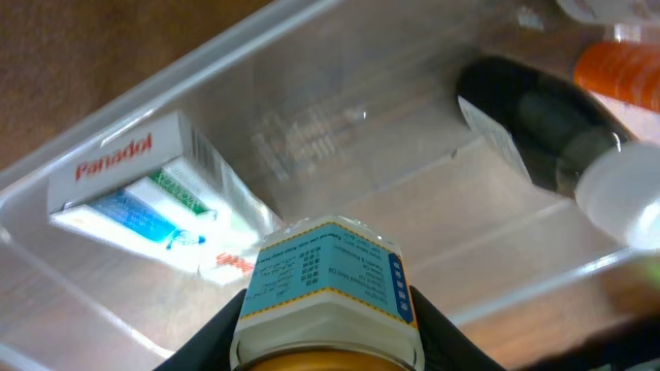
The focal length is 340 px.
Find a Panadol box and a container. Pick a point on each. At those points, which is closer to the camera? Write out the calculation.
Panadol box: pixel (150, 194), depth ≈ 12.4 cm
Container: pixel (328, 303), depth ≈ 6.4 cm
Comparison: 6.4 < 12.4
Answer: container
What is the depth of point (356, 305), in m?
0.066
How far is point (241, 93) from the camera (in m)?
0.180
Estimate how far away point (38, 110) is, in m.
0.175
